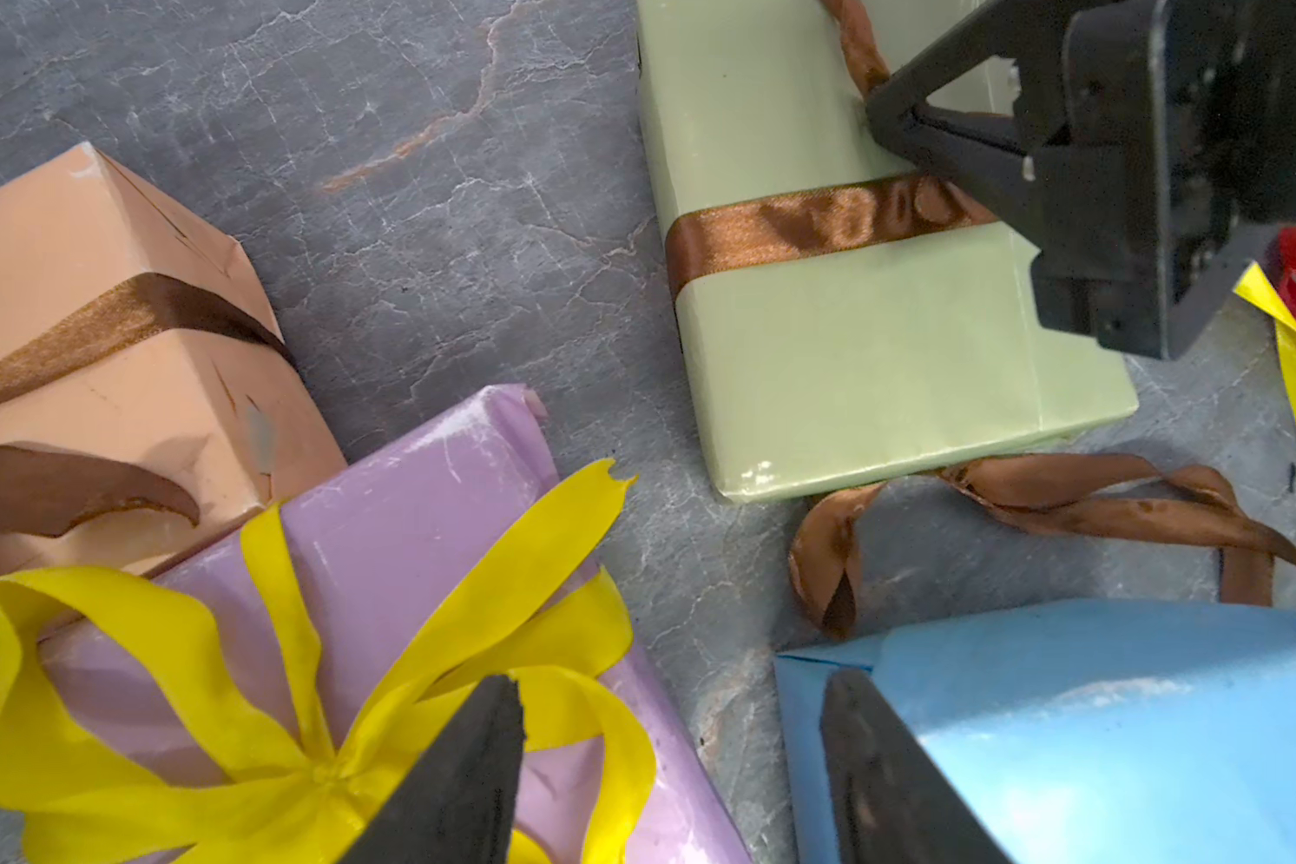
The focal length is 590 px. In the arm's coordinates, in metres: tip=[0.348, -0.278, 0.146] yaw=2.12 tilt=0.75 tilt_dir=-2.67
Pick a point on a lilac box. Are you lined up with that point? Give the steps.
Lilac box: pixel (406, 496)
Going straight down, the gripper lands at: (646, 658)
Gap right in the picture: about -0.061 m
Gap up in the picture: about 0.036 m
Picture right, in the arm's axes = (cos(yaw), sin(yaw)) = (cos(2.12), sin(2.12)) = (-0.522, 0.853)
Picture up, in the arm's axes = (-sin(yaw), cos(yaw)) = (-0.853, -0.522)
Move = gap right * picture right + gap up * picture up = -0.061 * (-0.522, 0.853) + 0.036 * (-0.853, -0.522) = (0.001, -0.071) m
Goal = tip + move = (0.348, -0.278) + (0.001, -0.071) = (0.349, -0.349) m
Length of the move = sqrt(0.001^2 + (-0.071)^2) = 0.071 m
Lined up (within 0.02 m)? 0.071 >= 0.02, so no
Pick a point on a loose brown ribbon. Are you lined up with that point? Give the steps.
Loose brown ribbon: pixel (1083, 504)
Going straight down, the gripper lands at: (646, 658)
Gap right in the picture: about 0.179 m
Gap up in the picture: about 0.039 m
Picture right, in the arm's axes = (cos(yaw), sin(yaw)) = (cos(2.12), sin(2.12)) = (-0.522, 0.853)
Picture up, in the arm's axes = (-sin(yaw), cos(yaw)) = (-0.853, -0.522)
Move = gap right * picture right + gap up * picture up = 0.179 * (-0.522, 0.853) + 0.039 * (-0.853, -0.522) = (-0.127, 0.132) m
Goal = tip + move = (0.348, -0.278) + (-0.127, 0.132) = (0.221, -0.146) m
Length of the move = sqrt((-0.127)^2 + 0.132^2) = 0.183 m
Lined up (within 0.02 m)? 0.183 >= 0.02, so no
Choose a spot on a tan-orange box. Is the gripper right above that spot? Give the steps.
Tan-orange box: pixel (85, 288)
Going straight down, the gripper lands at: (646, 658)
Gap right in the picture: about -0.162 m
Gap up in the picture: about 0.092 m
Picture right, in the arm's axes = (cos(yaw), sin(yaw)) = (cos(2.12), sin(2.12)) = (-0.522, 0.853)
Picture up, in the arm's axes = (-sin(yaw), cos(yaw)) = (-0.853, -0.522)
Move = gap right * picture right + gap up * picture up = -0.162 * (-0.522, 0.853) + 0.092 * (-0.853, -0.522) = (0.006, -0.186) m
Goal = tip + move = (0.348, -0.278) + (0.006, -0.186) = (0.354, -0.464) m
Length of the move = sqrt(0.006^2 + (-0.186)^2) = 0.186 m
Lined up (within 0.02 m)? 0.186 >= 0.02, so no
